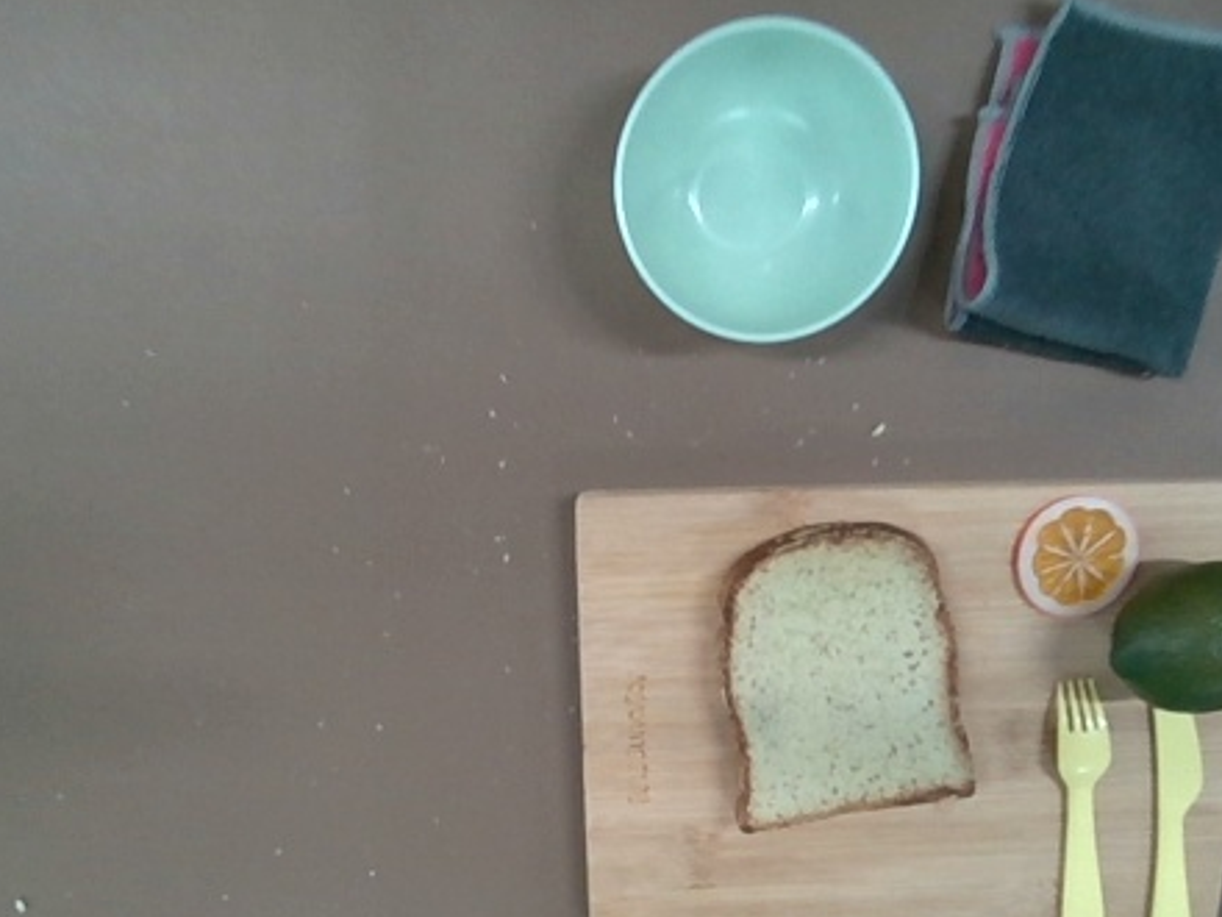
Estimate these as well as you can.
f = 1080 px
If I'm looking through this camera, how far away is the cutting board?
A: 0.550 m
B: 0.353 m
Answer: A
What's the distance from my viewpoint to the bread slice?
A: 1.186 m
B: 0.761 m
C: 0.489 m
Answer: C
What's the actual width across the bread slice?
A: 0.107 m
B: 0.273 m
C: 0.170 m
Answer: A
